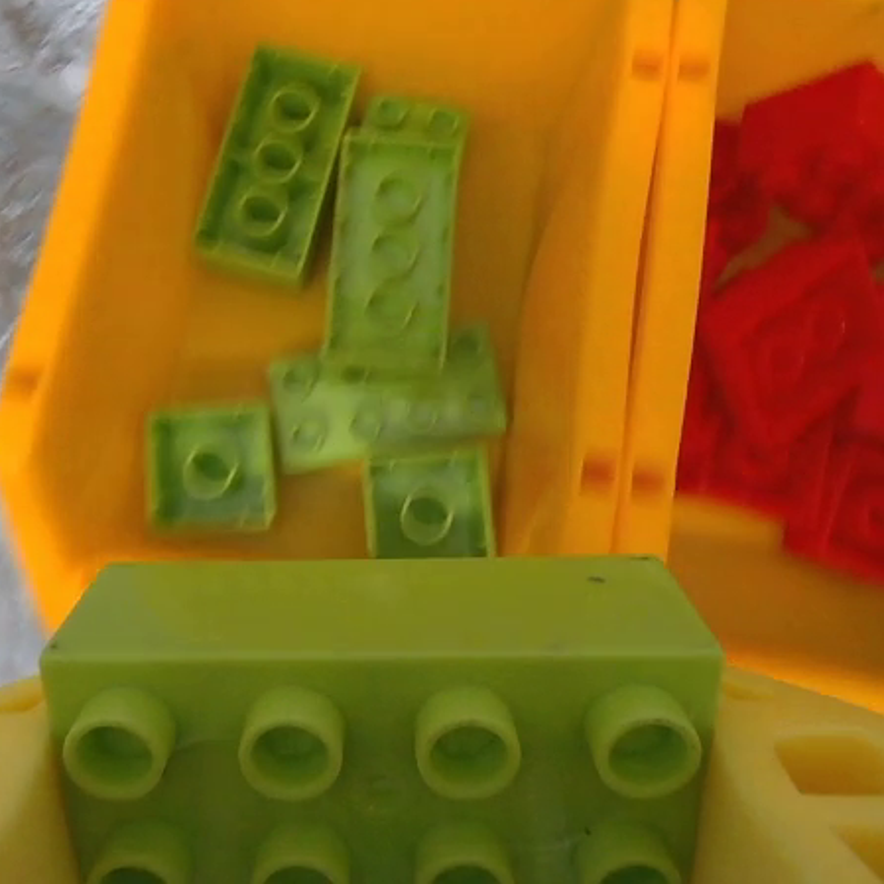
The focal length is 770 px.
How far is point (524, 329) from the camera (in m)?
0.217
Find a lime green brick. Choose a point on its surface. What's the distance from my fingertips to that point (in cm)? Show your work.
Where the fingertips would meet: at (375, 703), depth ≈ 9.3 cm
Lime green brick: at (400, 721), depth ≈ 6.7 cm
Forward = object depth - fingertip depth = 6.7 - 9.3 = -2.6 cm
Right of the fingertips ≈ 0.2 cm
Down from the fingertips ≈ -0.9 cm
Distance = sqrt(forward^2 + right^2 + down^2) = sqrt((-2.6)^2 + 0.2^2 + (-0.9)^2) = 2.8 cm
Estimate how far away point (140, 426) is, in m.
0.203
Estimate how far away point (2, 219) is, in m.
0.236
